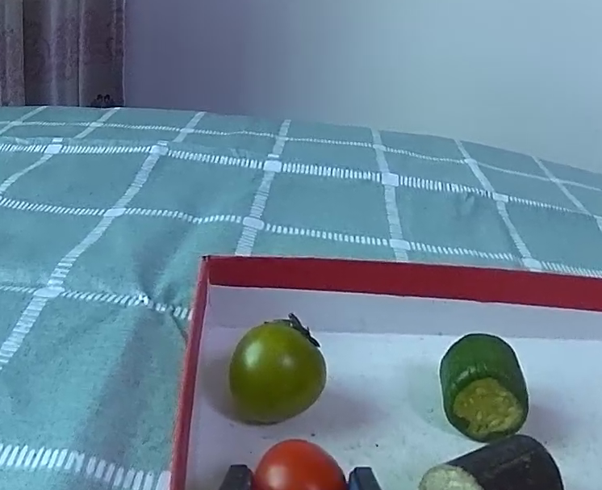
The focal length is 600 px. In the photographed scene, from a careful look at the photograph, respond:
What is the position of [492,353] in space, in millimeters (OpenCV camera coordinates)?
(72, 39, 214)

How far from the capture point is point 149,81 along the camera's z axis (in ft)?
4.17

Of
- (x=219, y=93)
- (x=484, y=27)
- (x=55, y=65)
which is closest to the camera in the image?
(x=484, y=27)

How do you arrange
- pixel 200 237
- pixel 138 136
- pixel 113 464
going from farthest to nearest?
pixel 138 136 > pixel 200 237 > pixel 113 464

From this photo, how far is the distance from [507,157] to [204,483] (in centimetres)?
51.9

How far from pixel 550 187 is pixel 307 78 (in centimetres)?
72.8

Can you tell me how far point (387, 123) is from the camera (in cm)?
115.2

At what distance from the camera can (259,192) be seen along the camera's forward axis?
1.372ft

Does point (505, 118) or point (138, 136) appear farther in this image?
point (505, 118)

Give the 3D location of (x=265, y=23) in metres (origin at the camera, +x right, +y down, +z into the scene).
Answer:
(-0.071, -0.447, 1.149)

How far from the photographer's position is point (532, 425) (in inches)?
8.80

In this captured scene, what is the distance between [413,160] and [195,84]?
0.82 m

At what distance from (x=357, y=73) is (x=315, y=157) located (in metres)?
0.69

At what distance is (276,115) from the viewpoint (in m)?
1.21

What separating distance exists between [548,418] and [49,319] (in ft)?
0.73

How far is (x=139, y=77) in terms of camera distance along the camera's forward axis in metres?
1.27

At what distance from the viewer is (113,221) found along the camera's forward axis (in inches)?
14.02

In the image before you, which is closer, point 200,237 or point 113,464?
point 113,464

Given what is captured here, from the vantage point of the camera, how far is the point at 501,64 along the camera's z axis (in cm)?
104.2

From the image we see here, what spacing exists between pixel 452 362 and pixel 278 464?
0.327 ft

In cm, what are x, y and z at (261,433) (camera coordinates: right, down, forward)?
(-1.4, 6.7, 20.7)

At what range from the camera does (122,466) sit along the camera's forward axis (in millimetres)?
184

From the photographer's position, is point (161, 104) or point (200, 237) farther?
point (161, 104)
